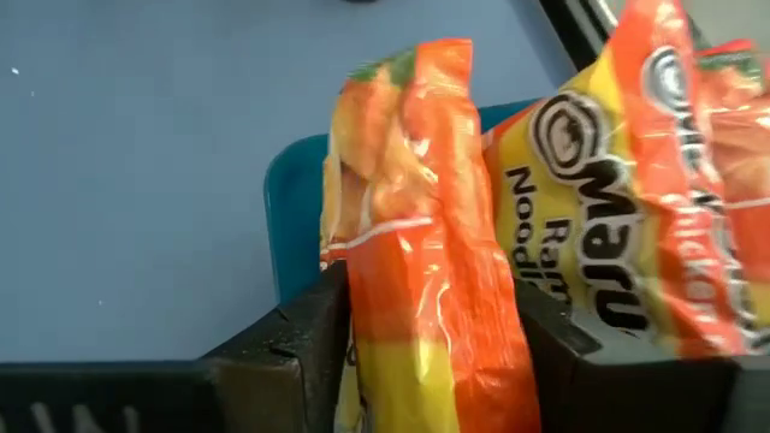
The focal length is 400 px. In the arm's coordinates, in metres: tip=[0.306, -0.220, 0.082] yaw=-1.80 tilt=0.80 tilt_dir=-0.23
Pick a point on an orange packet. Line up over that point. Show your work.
Orange packet: pixel (420, 241)
Where the gripper would land: (420, 285)
Error right in the picture ≈ -0.004 m
Error up in the picture ≈ -0.001 m
Picture right, in the arm's axes = (cos(yaw), sin(yaw)) = (cos(-1.80), sin(-1.80)) = (-0.227, -0.974)
Picture up, in the arm's axes = (-sin(yaw), cos(yaw)) = (0.974, -0.227)
Move = error right × picture right + error up × picture up = -0.004 × (-0.227, -0.974) + (-0.001) × (0.974, -0.227) = (0.000, 0.004) m
Goal = tip + move = (0.306, -0.220) + (0.000, 0.004) = (0.306, -0.216) m
Length of the move = √(0.000² + 0.004²) = 0.004 m
Already lined up (within 0.02 m)? 0.004 < 0.02, so yes
